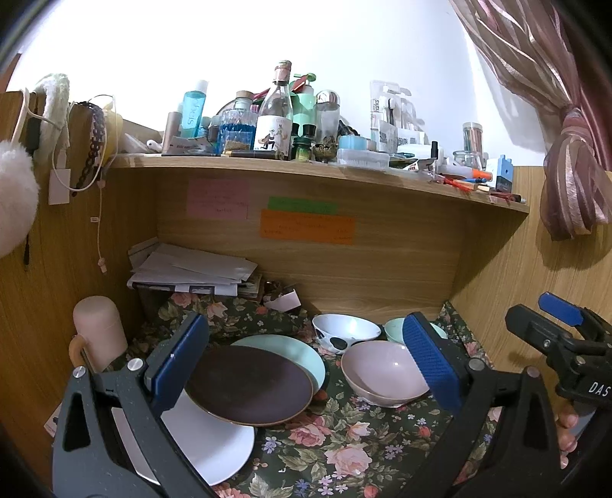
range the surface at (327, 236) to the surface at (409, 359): 12.1 inches
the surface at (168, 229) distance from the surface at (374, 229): 18.8 inches
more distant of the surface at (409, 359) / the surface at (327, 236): The surface at (327, 236)
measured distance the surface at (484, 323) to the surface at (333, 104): 21.9 inches
